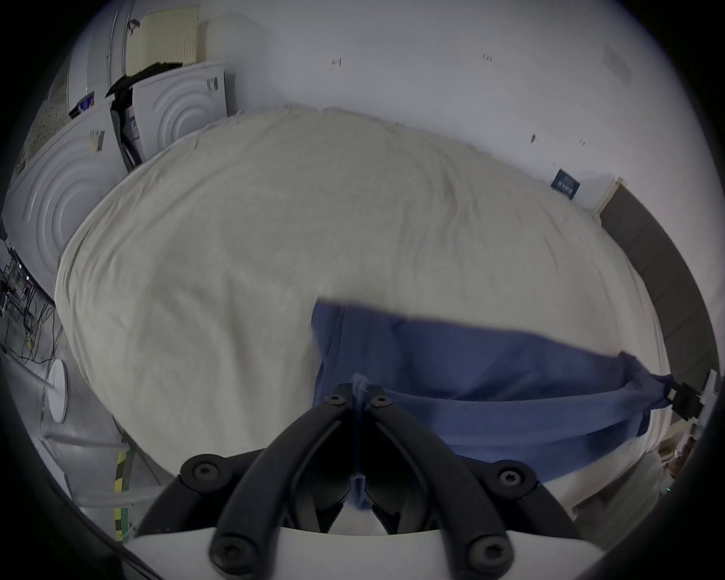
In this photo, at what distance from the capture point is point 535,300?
0.761ft

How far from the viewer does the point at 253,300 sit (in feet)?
0.593

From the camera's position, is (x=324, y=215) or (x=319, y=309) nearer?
(x=319, y=309)

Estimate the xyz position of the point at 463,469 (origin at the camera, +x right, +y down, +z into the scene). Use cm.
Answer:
(2.9, 5.2, 4.4)

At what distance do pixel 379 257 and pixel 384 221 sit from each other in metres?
0.064

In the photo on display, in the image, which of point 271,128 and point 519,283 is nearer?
point 519,283

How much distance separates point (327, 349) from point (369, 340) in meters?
0.035

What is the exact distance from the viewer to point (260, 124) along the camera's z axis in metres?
0.507

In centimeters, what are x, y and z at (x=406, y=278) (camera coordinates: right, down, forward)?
(4.5, -1.3, 21.6)

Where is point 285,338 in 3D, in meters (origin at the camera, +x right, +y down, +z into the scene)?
(-0.063, 0.039, 0.166)

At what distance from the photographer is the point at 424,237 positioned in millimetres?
256

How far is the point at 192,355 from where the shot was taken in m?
0.141

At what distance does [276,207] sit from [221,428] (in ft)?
0.837

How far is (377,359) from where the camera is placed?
0.164m

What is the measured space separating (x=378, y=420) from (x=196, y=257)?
0.811 feet

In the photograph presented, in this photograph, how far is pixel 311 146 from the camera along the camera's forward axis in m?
0.391

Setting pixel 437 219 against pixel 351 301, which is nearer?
pixel 351 301

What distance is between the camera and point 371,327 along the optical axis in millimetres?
179

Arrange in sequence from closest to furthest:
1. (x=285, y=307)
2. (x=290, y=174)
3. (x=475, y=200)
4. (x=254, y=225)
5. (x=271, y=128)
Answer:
(x=285, y=307)
(x=254, y=225)
(x=290, y=174)
(x=475, y=200)
(x=271, y=128)

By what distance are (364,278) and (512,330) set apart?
0.574ft

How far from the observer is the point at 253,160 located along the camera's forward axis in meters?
0.335

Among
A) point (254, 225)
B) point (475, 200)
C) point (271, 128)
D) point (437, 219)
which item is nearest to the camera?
point (254, 225)

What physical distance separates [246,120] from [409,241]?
2.696 feet
